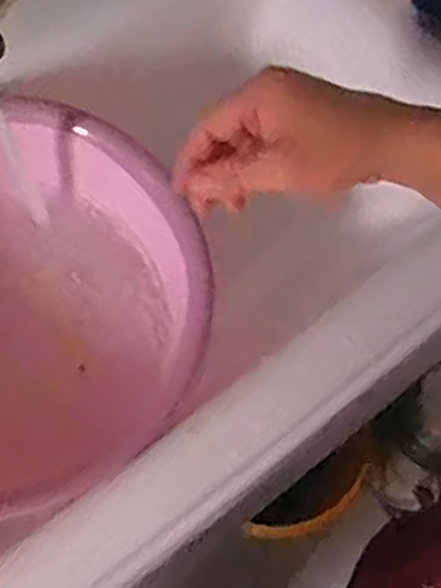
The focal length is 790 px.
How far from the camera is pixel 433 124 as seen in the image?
0.401m

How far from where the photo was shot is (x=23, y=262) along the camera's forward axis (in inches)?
26.18

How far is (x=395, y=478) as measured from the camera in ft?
4.043

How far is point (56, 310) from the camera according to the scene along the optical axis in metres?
0.666

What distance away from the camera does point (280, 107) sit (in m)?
0.407

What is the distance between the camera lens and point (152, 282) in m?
0.651

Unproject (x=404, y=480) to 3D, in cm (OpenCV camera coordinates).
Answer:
(28.6, 28.8, 122.2)

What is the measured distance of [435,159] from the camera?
405mm

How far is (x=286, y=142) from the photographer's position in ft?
1.330

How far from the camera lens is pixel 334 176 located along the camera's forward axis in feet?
1.355
